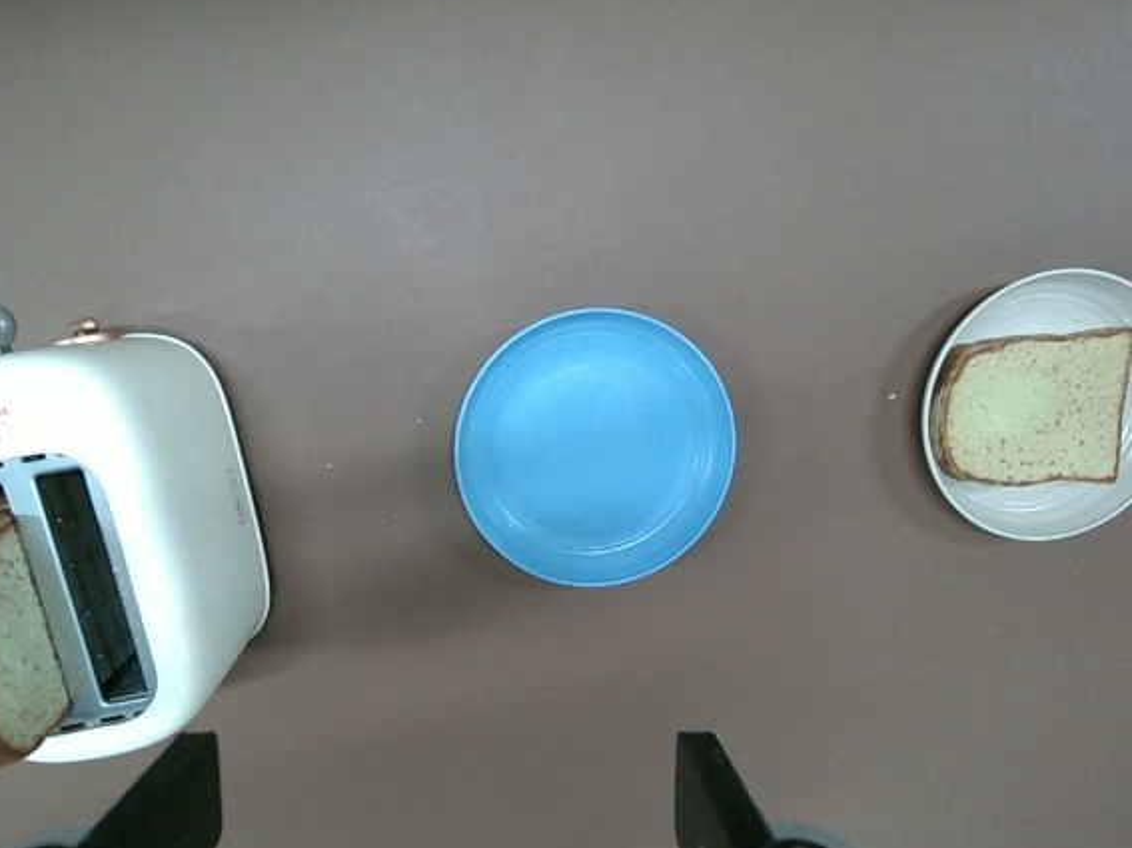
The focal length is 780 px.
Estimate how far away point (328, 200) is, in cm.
52.3
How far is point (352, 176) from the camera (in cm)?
52.1
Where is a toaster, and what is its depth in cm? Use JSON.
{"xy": [100, 431], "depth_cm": 38.7}
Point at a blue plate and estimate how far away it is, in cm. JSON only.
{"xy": [597, 431], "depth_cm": 55.7}
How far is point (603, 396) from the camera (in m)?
0.552
